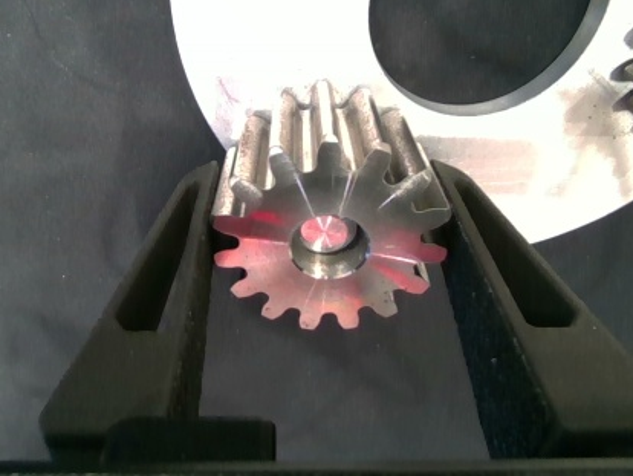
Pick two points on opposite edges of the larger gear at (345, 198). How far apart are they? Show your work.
Actual size: about 4.7 cm
Opposite edges: (228, 267), (422, 154)
Size in the image = sqrt((422 - 228)^2 + (267 - 154)^2) = 225 px
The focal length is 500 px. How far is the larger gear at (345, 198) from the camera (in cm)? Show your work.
Distance from the camera = focal length * actual size / size in the image = 500 * 4.7 / 225 = 10.4 cm
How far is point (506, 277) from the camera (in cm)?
9.2
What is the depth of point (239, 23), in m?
0.11
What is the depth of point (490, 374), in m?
0.08
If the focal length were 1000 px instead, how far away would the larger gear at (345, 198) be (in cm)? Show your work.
Distance from the camera = focal length * actual size / size in the image = 1000 * 4.7 / 225 = 20.9 cm
